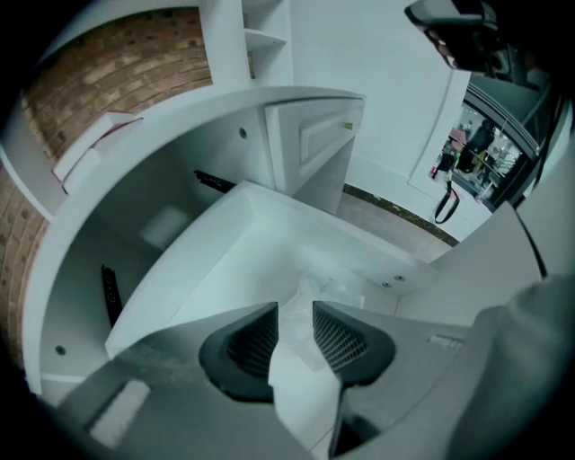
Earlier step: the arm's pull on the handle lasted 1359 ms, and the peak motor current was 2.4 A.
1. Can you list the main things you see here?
Gripper fingers, white drawers, curved white desk, brick wall, shelves
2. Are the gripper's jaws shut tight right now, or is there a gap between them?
The gripper is partly open, with a gap between its fingertips.
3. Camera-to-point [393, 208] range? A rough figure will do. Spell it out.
ninety-five centimetres
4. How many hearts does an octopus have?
An octopus has three hearts.
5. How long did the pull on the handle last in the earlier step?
The pull on the handle lasted 1359 ms.
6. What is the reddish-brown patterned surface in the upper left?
A brick wall
